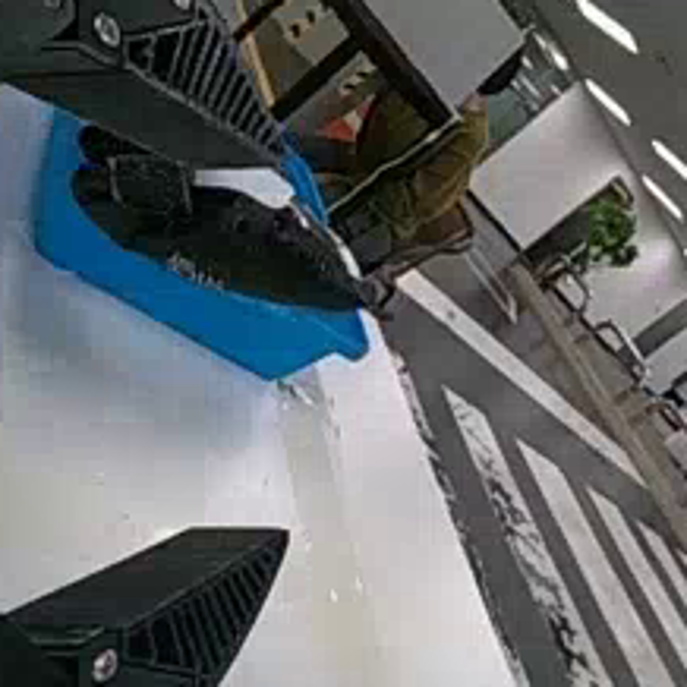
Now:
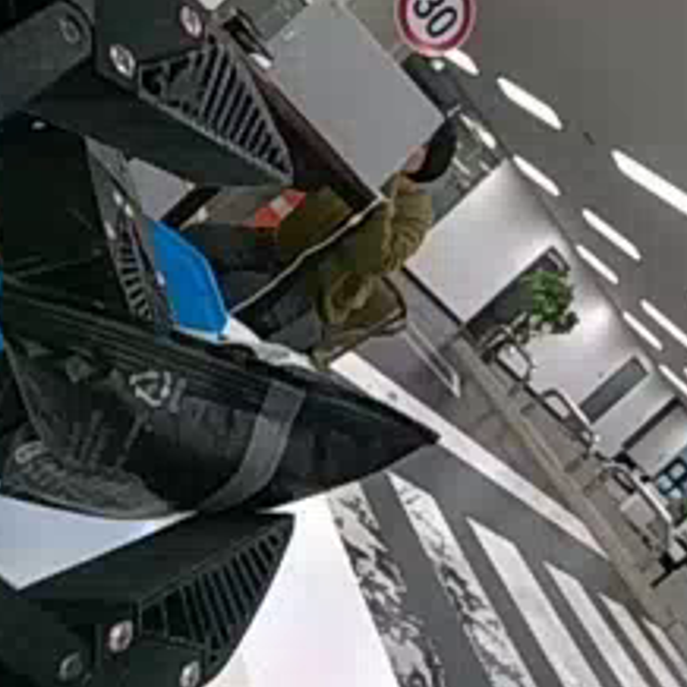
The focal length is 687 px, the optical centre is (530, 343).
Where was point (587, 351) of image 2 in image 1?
[646, 286]
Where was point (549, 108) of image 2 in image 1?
[626, 30]
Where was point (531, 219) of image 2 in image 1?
[598, 146]
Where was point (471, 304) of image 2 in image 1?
[531, 230]
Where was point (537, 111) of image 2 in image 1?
[613, 33]
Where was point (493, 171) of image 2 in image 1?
[563, 94]
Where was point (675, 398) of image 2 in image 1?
out of view
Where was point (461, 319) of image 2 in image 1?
[520, 246]
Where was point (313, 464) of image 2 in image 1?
moved
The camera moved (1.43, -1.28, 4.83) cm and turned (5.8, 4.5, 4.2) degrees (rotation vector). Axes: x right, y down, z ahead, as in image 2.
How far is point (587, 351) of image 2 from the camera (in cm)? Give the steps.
Same point in image 1: (646, 286)
Lens distortion: small
Without the rotation = (646, 286) rotated by (-5.8, -4.5, -4.2) degrees = (589, 350)
Shift in x = 589 − 587 = 2 px, too small to triangulate
Depth ≈ 812.2 cm
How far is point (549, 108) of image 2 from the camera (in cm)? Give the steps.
Same point in image 1: (626, 30)
Lens distortion: small
Without the rotation = (626, 30) rotated by (-5.8, -4.5, -4.2) degrees = (549, 108)
Shift in x = 549 − 549 = 0 px, too small to triangulate
Depth ≈ 684.8 cm
